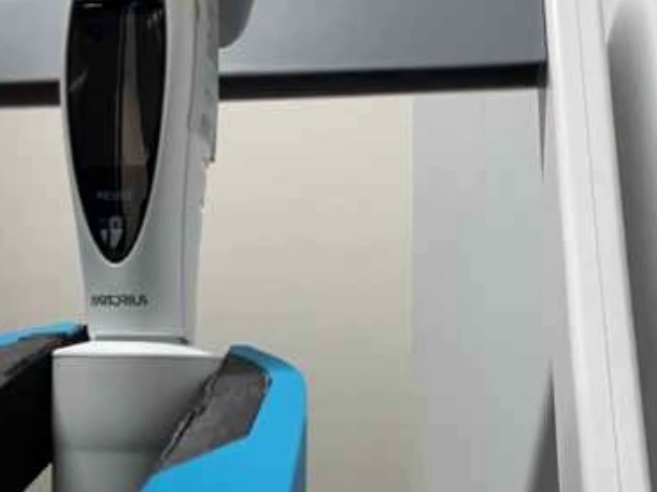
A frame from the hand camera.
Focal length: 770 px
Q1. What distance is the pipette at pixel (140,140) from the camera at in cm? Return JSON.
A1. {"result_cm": 13.1}

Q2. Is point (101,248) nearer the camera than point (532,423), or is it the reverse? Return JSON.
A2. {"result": "point (101,248)"}

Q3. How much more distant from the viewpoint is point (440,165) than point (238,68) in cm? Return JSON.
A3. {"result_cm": 22.9}

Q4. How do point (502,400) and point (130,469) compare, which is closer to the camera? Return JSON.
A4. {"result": "point (130,469)"}

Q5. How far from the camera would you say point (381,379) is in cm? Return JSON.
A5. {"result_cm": 92.0}

